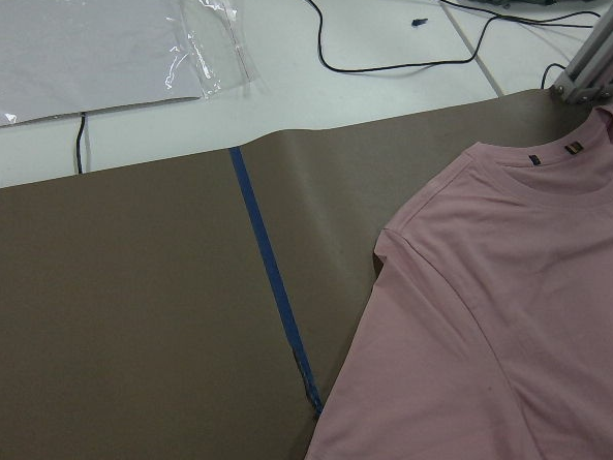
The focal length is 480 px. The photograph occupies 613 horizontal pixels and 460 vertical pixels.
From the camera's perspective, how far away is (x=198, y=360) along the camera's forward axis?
36.3 cm

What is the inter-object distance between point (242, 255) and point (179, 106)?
292 millimetres

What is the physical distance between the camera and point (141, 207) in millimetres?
420

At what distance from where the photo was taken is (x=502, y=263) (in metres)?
0.427

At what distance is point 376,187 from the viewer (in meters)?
0.456

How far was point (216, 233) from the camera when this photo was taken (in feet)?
1.363

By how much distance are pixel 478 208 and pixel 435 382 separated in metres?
0.174

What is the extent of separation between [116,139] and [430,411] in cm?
46.0

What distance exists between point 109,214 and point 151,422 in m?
0.177

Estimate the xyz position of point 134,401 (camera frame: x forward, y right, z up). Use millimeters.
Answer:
(344, -123, -123)

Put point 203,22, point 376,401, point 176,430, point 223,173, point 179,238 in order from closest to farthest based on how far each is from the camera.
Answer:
1. point 176,430
2. point 376,401
3. point 179,238
4. point 223,173
5. point 203,22

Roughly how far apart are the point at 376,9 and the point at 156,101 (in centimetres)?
37.3

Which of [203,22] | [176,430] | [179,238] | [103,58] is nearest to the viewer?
[176,430]

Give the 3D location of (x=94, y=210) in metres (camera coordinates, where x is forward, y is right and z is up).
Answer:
(0.414, -0.181, 0.017)

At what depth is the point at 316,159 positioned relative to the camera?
0.463 meters

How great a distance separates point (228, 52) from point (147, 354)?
45.9cm

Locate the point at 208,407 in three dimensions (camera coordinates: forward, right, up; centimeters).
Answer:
(34.7, -7.1, -12.9)

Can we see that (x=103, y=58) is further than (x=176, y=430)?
Yes

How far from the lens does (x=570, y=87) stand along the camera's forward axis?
514 millimetres

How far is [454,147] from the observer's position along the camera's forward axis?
0.489 m

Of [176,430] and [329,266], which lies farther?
[329,266]

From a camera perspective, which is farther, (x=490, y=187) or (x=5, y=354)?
(x=490, y=187)

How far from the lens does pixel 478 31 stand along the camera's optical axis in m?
0.747
